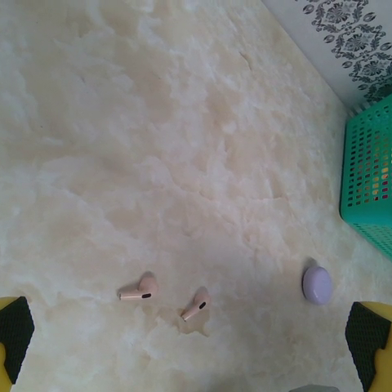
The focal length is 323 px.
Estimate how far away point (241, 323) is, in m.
0.329
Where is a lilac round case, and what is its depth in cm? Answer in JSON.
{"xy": [317, 283], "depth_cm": 40.1}
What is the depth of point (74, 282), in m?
0.225
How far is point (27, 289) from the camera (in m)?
0.205
